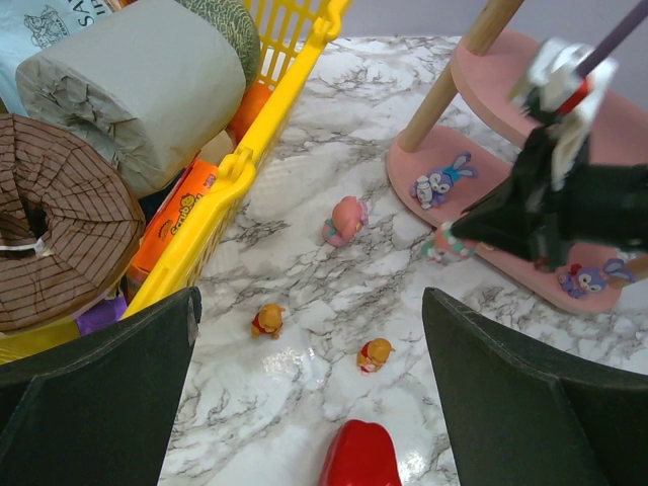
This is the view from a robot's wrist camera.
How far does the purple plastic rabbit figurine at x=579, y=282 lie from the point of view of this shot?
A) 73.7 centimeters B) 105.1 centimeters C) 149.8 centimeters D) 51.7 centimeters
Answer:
D
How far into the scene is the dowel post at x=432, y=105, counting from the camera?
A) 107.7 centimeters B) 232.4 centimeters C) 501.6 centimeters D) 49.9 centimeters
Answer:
D
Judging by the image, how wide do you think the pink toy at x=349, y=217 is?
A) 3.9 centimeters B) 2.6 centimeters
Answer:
A
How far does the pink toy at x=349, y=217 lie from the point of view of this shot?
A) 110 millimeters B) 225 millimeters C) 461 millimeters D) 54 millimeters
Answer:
C
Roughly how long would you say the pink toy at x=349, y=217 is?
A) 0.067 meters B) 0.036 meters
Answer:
A
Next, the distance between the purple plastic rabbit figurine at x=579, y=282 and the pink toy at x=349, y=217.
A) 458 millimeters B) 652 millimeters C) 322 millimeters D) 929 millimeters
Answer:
C
